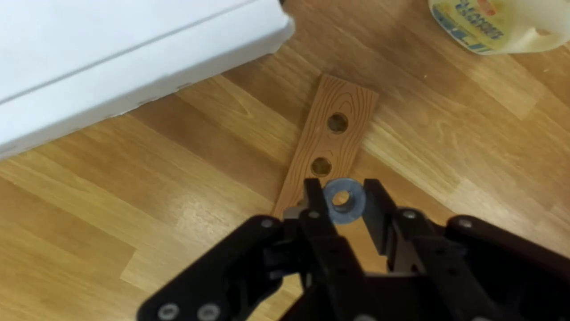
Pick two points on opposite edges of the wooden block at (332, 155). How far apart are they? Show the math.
Actual span ≈ 4.0 cm
Endpoints: (297, 143), (353, 163)
Apparent span = √((353 − 297)² + (163 − 143)²) = 59 px
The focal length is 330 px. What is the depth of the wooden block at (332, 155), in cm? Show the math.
Distance from the camera = focal length × actual span / apparent span = 330 × 4.0 / 59 = 22.4 cm
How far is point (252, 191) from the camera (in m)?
0.23
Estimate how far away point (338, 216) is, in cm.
17.3
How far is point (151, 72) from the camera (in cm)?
9.8
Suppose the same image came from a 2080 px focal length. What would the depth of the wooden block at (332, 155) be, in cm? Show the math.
Distance from the camera = focal length × actual span / apparent span = 2080 × 4.0 / 59 = 141.0 cm
